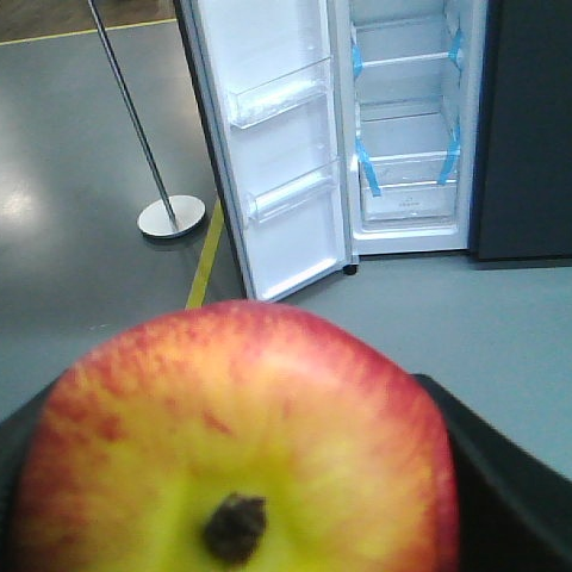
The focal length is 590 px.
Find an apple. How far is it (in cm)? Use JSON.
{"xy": [232, 435], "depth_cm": 8.3}
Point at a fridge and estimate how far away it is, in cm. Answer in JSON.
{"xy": [339, 106], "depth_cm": 151.7}
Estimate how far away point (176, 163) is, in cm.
270.5
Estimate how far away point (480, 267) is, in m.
1.805
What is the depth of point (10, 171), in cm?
296.6
